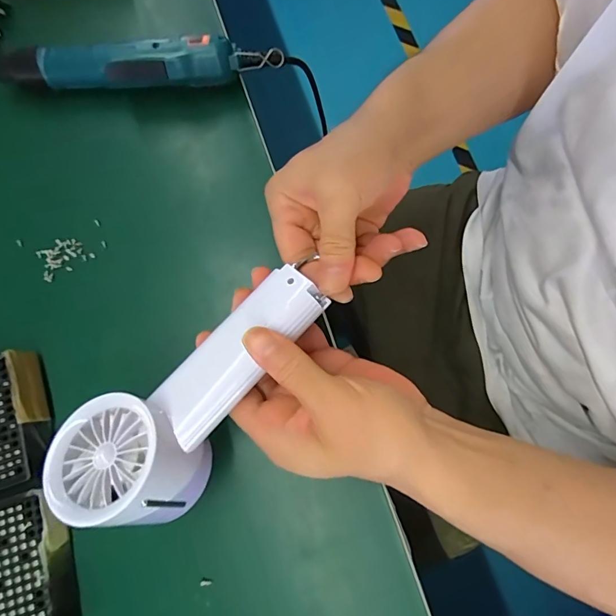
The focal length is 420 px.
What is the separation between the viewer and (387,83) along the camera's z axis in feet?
0.92

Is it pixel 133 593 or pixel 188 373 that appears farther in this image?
pixel 133 593

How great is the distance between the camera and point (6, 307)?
1.181 feet

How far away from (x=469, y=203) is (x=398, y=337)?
0.552 feet

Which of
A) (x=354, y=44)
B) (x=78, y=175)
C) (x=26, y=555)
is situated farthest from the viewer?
(x=354, y=44)

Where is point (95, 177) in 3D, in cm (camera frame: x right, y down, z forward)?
(-18.2, -11.3, 36.8)

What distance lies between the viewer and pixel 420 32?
1.27 metres

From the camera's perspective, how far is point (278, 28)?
60.88 inches

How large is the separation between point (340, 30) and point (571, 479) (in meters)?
1.90

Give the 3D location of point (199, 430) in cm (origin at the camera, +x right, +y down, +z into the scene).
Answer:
(-5.9, 6.8, 23.7)

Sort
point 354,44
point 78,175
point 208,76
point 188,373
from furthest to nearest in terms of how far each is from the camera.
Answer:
point 354,44 → point 78,175 → point 208,76 → point 188,373

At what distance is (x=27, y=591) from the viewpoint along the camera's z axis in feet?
0.91

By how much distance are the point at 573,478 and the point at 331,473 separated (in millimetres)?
165

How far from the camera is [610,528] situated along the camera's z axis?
0.24m

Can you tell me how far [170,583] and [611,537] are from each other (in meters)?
0.37

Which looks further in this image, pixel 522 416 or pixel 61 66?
pixel 522 416

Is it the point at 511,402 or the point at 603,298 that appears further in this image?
the point at 511,402

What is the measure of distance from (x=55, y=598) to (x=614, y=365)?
1.297 feet

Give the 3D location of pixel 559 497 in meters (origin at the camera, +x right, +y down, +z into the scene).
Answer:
(0.152, 0.114, 0.244)

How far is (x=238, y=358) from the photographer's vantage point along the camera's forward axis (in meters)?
0.24

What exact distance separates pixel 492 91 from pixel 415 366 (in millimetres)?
265

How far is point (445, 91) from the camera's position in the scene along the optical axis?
0.29m

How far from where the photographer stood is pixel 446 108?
0.30 m
